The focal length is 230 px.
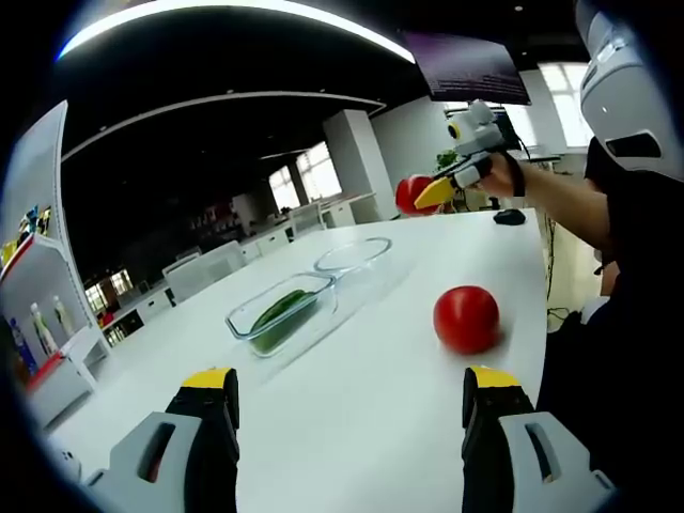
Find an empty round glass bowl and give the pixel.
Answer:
[353, 257]

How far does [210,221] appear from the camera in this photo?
340.4 cm

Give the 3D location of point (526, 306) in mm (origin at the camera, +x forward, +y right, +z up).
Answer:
(224, 231, -61)

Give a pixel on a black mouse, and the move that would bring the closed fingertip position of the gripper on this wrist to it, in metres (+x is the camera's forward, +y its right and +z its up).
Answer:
(510, 217), offset (0.366, 0.436, 0.164)

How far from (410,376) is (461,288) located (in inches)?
4.20

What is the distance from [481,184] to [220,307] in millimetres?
741

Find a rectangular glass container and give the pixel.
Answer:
[283, 313]

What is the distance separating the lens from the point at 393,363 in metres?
0.235

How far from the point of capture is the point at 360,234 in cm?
92.1

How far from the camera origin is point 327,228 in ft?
10.569

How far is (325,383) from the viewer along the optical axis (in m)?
0.237

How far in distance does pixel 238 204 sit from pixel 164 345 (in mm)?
3954

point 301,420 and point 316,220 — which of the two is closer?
point 301,420

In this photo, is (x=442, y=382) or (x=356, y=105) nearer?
(x=442, y=382)

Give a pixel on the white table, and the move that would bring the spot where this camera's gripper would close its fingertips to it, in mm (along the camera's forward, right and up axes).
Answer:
(363, 428), offset (41, 16, -104)

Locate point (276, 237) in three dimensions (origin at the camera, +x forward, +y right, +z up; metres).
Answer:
(2.604, -0.872, 0.262)

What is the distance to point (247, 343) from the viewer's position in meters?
0.372

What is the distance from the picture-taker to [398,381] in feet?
0.686

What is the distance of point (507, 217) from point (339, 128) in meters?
4.314

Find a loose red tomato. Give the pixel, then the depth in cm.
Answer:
(466, 317), 18.7 cm

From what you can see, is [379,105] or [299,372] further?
[379,105]

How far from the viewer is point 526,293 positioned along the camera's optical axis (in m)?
0.245
